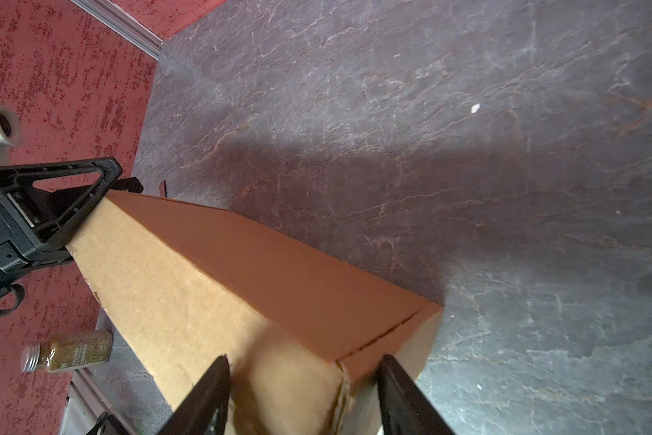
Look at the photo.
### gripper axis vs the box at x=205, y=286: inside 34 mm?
No.

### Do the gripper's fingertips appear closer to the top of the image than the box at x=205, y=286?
No.

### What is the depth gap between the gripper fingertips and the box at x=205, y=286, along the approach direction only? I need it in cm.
The approach-axis offset between the TCP and the box at x=205, y=286 is 3.1 cm.

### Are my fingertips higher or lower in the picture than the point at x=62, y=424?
In the picture, the fingertips appear higher than the point at x=62, y=424.

